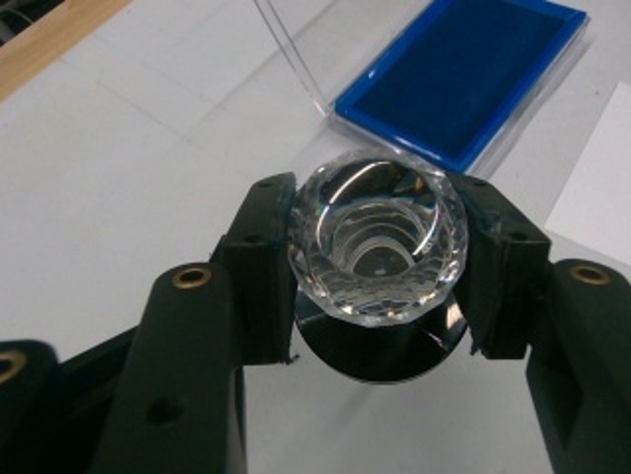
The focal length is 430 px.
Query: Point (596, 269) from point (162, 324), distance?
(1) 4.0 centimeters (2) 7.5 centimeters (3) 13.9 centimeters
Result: 2
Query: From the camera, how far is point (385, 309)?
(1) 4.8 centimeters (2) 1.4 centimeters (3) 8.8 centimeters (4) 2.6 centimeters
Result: 3
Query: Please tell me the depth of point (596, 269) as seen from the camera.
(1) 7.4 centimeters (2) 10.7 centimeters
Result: 1
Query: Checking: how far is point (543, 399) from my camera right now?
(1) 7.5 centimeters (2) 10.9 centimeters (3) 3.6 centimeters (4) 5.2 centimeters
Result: 1
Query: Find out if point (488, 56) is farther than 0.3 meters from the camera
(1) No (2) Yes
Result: 1
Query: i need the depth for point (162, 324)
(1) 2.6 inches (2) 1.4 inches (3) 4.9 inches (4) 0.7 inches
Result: 1
